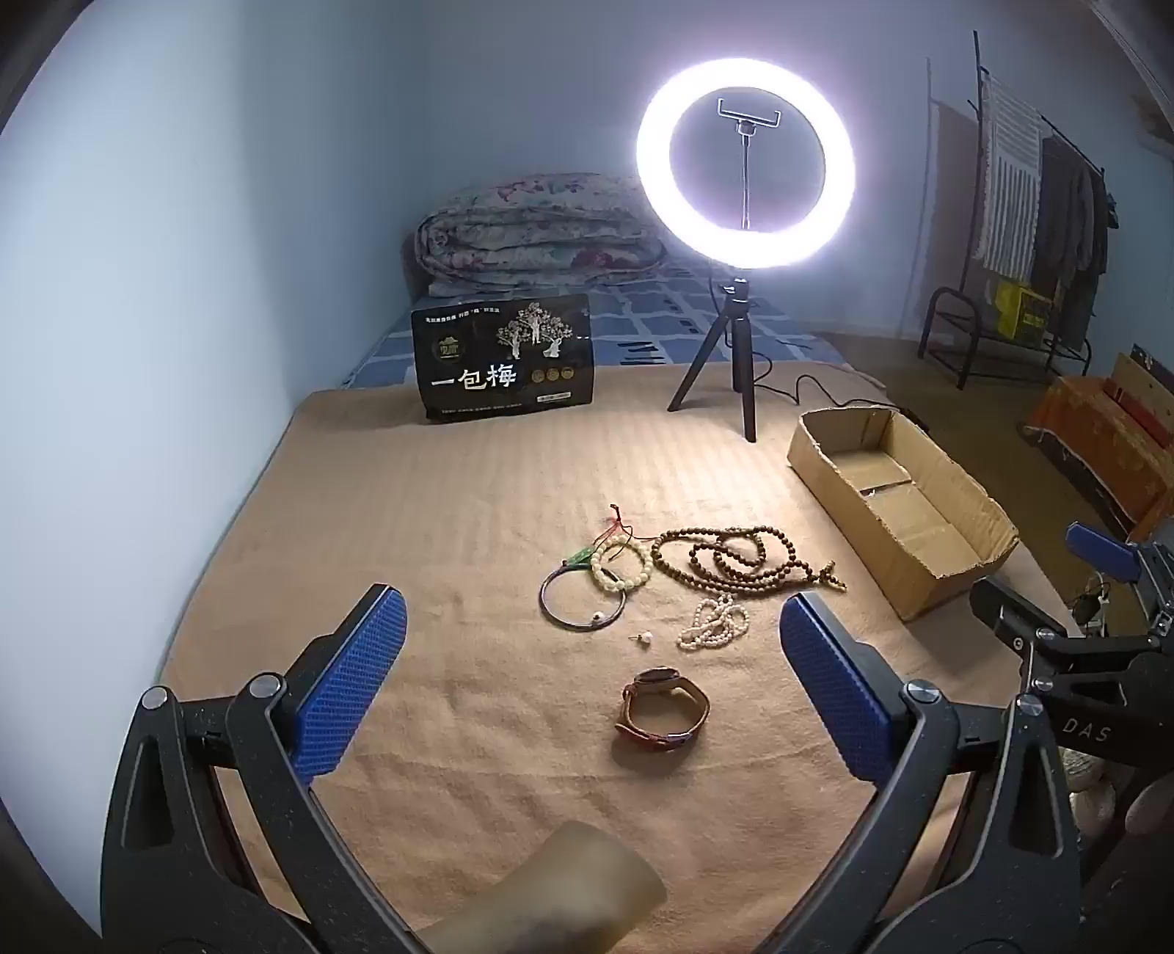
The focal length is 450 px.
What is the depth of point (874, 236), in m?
1.59
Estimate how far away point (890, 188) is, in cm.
143.3
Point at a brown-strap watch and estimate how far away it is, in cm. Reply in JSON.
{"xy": [665, 709], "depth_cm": 28.1}
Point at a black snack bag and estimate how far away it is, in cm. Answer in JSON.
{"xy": [503, 360], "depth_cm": 57.7}
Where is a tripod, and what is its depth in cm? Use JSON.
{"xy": [742, 158], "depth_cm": 41.0}
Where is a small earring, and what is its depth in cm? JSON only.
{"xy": [644, 639], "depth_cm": 32.7}
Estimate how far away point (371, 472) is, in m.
0.51
